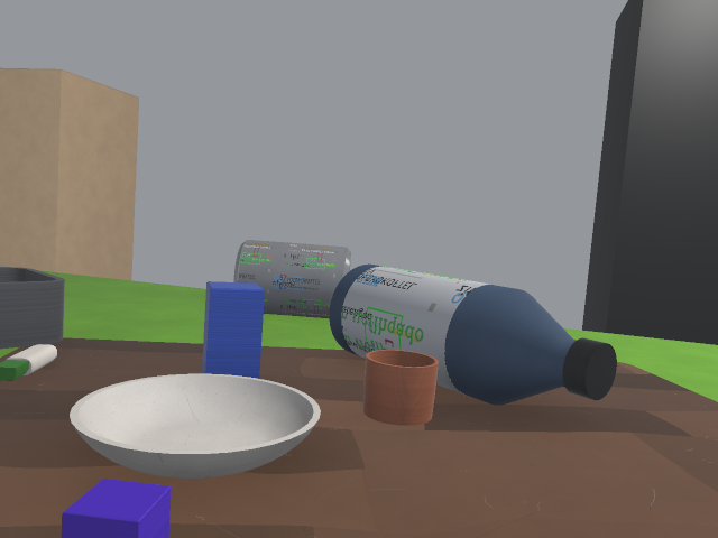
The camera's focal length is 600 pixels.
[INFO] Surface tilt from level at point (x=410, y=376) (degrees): 89
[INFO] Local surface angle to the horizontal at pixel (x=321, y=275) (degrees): 74
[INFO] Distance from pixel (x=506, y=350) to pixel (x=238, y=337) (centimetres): 14.4
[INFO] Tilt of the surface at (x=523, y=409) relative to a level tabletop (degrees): 0
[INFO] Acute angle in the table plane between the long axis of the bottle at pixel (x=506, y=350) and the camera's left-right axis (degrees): 51
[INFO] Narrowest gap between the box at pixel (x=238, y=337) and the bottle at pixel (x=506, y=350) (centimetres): 8.6
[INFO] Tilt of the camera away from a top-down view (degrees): 85
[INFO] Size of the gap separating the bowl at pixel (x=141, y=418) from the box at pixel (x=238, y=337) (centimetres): 1.1
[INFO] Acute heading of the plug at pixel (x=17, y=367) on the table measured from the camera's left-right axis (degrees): 85
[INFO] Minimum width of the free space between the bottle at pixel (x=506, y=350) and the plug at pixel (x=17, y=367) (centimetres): 17.9
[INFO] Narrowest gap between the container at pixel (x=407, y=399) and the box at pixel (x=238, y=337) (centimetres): 5.6
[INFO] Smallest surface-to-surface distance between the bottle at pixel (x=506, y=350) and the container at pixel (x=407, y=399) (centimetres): 1.5
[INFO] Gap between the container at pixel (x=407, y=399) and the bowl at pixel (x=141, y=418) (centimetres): 4.5
